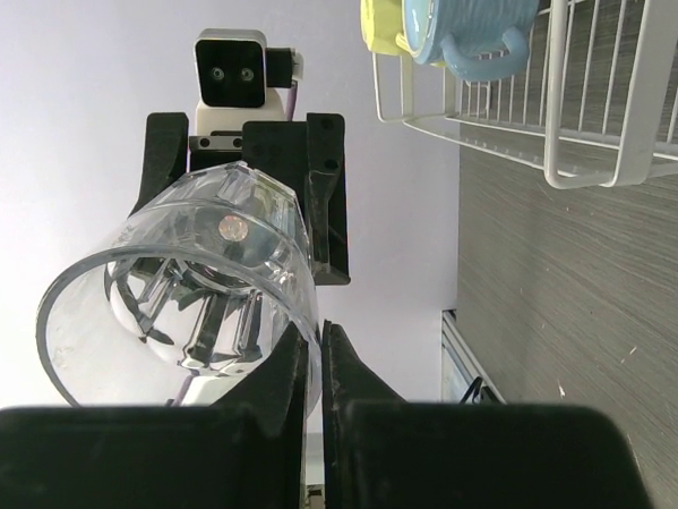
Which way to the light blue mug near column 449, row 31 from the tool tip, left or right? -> right
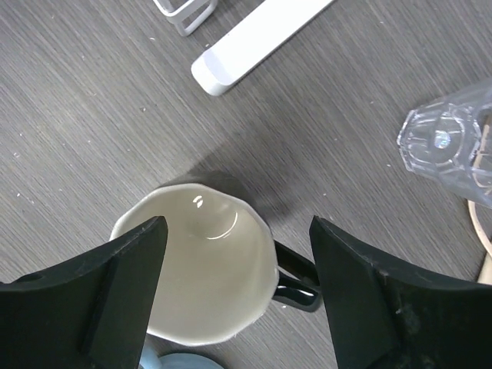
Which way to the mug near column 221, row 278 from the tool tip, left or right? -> left
